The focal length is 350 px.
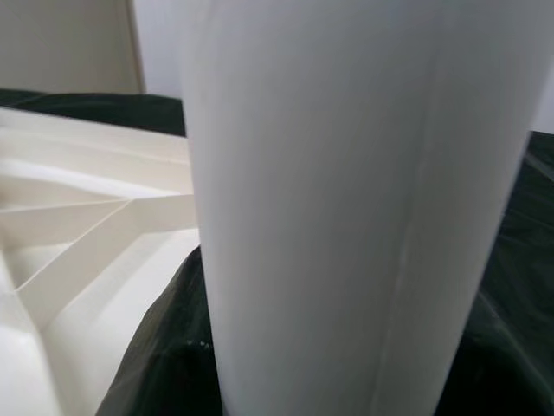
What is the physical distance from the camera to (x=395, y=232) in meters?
0.049

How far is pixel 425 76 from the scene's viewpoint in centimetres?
4.2

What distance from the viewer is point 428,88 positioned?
4.2 centimetres

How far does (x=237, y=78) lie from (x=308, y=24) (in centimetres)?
1.1

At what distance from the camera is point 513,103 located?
4.6cm

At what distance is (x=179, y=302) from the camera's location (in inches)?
2.50

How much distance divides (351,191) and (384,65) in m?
0.016

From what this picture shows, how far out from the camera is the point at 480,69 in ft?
0.140

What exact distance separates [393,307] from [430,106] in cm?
3.0

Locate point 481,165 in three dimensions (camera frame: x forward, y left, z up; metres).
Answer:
(0.049, -0.029, 0.005)

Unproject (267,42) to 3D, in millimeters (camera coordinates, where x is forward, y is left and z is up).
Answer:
(43, 1, 20)

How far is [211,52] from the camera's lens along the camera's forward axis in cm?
4.7

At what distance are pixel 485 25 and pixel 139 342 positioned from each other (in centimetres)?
6.8

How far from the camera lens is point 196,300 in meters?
0.064

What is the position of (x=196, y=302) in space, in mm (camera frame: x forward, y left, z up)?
(63, 15, -18)

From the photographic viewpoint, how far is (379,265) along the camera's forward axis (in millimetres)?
51
